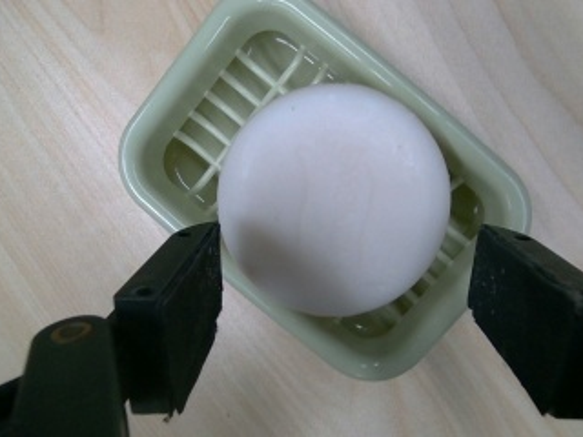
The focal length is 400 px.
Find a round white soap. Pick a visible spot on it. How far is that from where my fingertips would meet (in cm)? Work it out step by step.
Where the fingertips would meet: pixel (338, 241), depth ≈ 11.2 cm
Round white soap: pixel (336, 193), depth ≈ 10.4 cm
Ahead = object depth − fingertip depth = 10.4 − 11.2 = -0.8 cm
Right of the fingertips ≈ -0.1 cm
Down from the fingertips ≈ -1.3 cm
Straight-line distance = √(ahead² + right² + down²) = √((-0.8)² + (-0.1)² + (-1.3)²) = 1.5 cm
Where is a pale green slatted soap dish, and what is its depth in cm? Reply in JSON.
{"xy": [159, 119], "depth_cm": 13.1}
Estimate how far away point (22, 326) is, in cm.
17.1
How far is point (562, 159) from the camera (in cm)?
14.7
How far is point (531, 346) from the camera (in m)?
0.077
